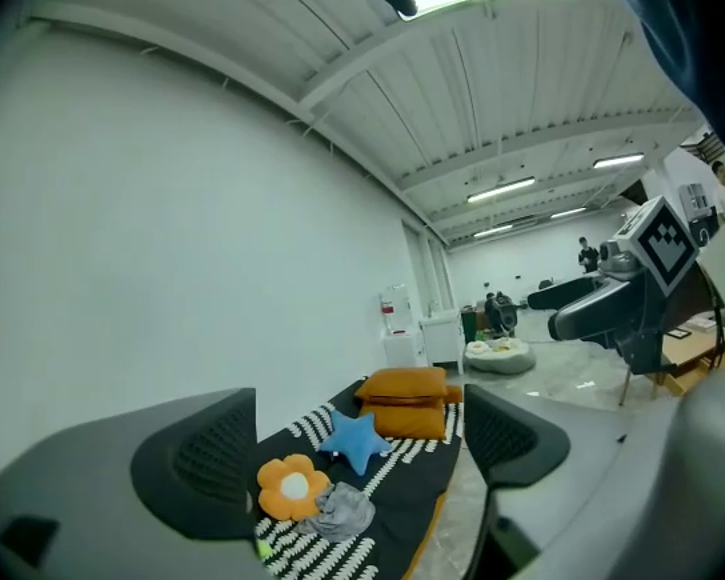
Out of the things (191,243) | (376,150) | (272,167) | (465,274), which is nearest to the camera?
(191,243)

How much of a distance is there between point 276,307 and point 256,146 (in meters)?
1.166

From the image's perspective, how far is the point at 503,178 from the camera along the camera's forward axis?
11.145 feet

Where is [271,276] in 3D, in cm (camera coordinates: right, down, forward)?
(-52.1, -7.6, 108.9)

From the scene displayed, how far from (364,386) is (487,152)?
3683mm

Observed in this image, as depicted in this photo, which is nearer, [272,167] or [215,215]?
[215,215]

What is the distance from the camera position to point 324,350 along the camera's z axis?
1296 mm

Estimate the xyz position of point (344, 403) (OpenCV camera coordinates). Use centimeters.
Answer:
(-11.8, 74.0, 120.5)

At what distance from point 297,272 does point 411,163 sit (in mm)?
2813

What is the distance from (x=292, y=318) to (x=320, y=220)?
887mm

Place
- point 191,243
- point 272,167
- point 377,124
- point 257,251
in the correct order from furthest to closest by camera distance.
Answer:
point 377,124
point 272,167
point 257,251
point 191,243

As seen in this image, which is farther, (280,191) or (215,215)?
(280,191)

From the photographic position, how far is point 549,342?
271.6cm

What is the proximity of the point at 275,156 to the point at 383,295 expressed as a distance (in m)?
1.602

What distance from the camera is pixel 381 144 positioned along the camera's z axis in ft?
7.961

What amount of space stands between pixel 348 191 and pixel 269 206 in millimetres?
1244

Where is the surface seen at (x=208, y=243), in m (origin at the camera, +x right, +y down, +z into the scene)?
(-0.732, -0.222, 0.810)

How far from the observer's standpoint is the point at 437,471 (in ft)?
2.382

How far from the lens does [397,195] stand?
337.2 centimetres

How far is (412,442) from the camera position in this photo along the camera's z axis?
0.978m

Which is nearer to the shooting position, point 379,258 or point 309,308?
point 309,308

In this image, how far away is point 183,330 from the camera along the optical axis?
64.6 cm

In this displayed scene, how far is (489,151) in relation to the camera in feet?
8.215
